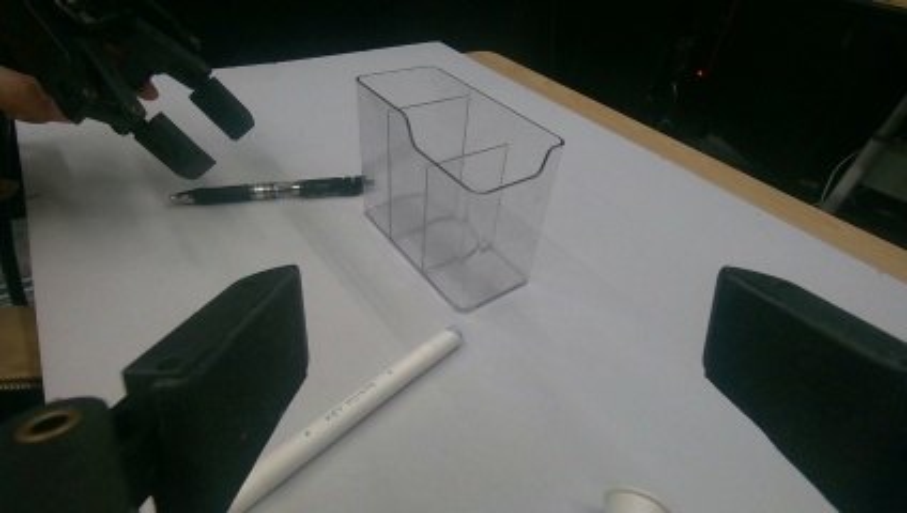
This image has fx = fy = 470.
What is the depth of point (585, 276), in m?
0.32
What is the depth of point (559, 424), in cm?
23.3
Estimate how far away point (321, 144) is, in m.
0.43
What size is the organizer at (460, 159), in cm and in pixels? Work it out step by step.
Physical size: about 12.1 cm
Opposite edges: (419, 268), (467, 87)
Size in the image = sqrt((467 - 419)^2 + (268 - 87)^2) = 187 px
